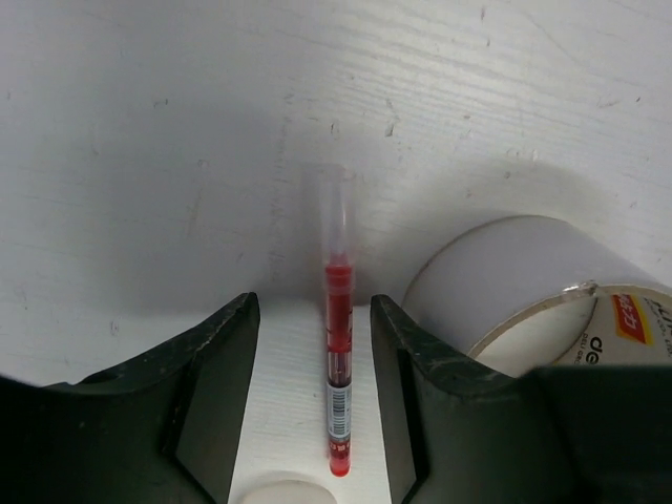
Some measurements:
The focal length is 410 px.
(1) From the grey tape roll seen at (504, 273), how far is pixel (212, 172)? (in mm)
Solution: 92 millimeters.
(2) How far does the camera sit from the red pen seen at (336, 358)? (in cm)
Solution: 15.3 centimeters.
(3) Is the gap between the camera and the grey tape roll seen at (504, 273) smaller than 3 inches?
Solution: No.
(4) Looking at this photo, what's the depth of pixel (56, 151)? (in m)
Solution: 0.121 meters.
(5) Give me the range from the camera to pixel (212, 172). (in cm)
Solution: 12.7 centimeters.
